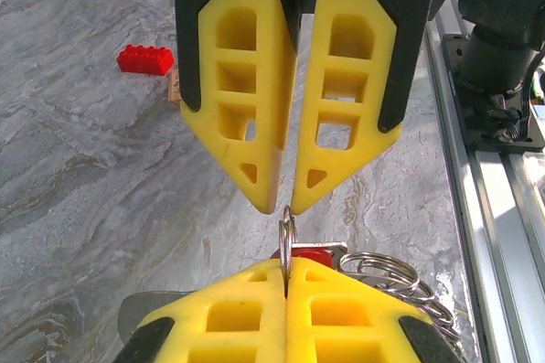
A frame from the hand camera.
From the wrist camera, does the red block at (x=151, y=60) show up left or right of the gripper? left
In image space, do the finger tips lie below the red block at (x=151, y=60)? yes
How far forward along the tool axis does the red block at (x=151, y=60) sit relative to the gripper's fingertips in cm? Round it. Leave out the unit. 38
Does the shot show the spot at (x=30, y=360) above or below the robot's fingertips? below
